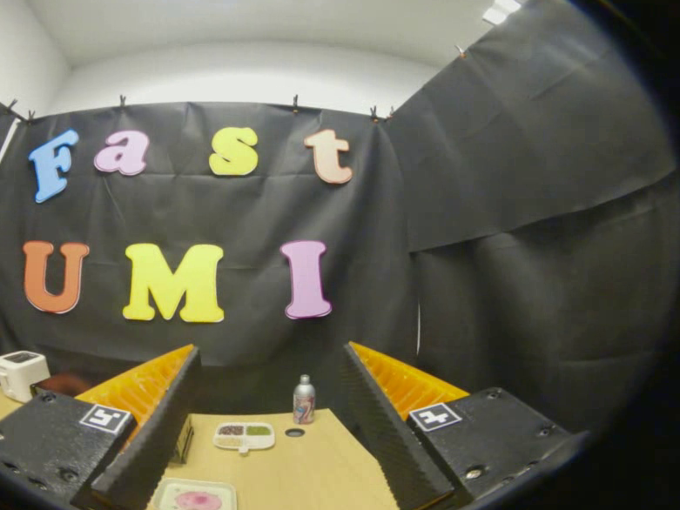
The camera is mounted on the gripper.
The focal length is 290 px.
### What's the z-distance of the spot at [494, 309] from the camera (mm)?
Its depth is about 716mm.

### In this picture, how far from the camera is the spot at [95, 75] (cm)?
I'd estimate 86.1cm.

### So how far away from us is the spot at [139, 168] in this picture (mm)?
759mm or so.

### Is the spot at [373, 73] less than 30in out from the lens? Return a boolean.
false

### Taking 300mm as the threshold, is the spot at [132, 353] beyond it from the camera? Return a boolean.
true

